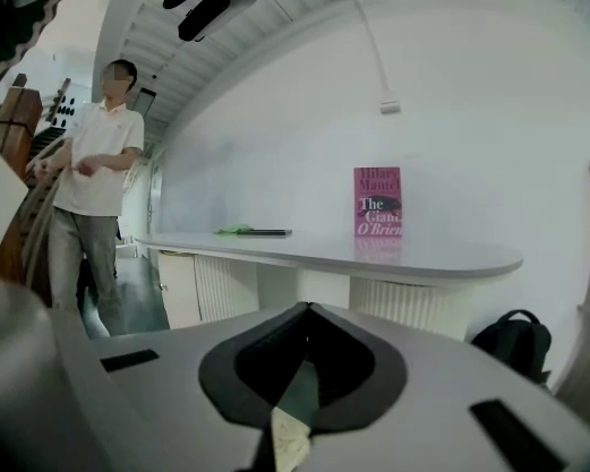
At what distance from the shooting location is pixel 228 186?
3.783 ft

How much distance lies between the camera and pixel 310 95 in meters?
0.764

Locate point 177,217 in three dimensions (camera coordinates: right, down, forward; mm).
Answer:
(-1303, -178, 1707)

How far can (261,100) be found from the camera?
97.4cm

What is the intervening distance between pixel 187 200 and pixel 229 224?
2.564ft

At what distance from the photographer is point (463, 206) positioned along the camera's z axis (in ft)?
1.453

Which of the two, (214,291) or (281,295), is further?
(281,295)

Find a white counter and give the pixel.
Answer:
[328, 252]

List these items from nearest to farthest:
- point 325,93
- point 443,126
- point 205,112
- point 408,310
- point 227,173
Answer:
point 408,310
point 443,126
point 325,93
point 227,173
point 205,112

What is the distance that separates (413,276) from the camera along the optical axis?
16.0 cm

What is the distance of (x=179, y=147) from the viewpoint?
175.4cm

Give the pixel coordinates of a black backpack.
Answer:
(510, 343)

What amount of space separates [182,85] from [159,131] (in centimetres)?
116.5

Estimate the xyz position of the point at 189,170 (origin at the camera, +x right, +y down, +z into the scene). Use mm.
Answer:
(-1087, -648, 1542)

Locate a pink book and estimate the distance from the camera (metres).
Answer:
(377, 202), 0.500 metres

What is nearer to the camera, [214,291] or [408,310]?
[408,310]

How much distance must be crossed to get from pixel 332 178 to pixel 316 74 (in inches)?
26.45

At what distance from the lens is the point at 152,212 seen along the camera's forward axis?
2.371m

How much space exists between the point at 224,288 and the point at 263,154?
2.556ft

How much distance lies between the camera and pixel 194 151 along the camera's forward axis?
1.504 m
